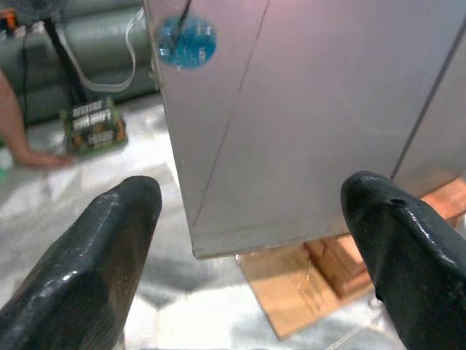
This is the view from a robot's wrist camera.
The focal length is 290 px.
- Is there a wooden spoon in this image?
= no
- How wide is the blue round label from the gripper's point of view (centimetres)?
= 6.4
